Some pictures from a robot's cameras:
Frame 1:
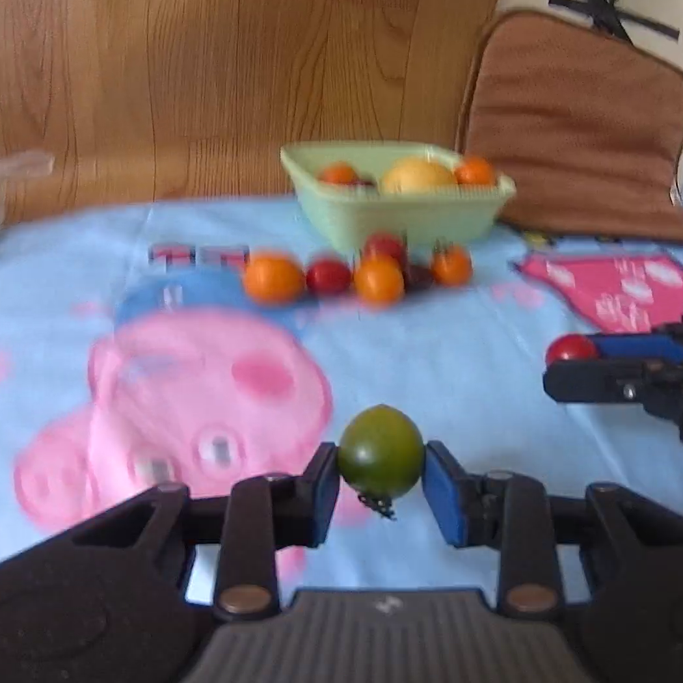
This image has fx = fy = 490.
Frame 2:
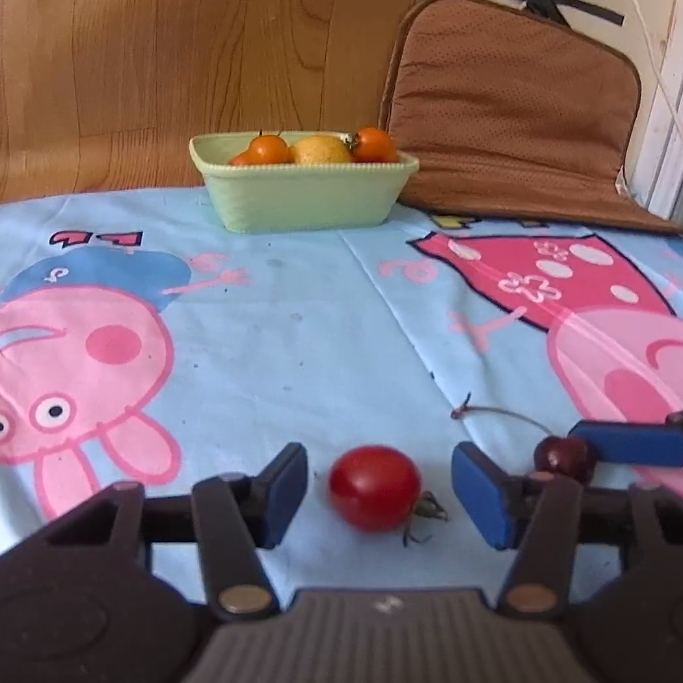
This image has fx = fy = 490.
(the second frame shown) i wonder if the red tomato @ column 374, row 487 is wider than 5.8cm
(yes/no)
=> No.
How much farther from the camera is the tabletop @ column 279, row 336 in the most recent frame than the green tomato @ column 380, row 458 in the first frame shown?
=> 10cm.
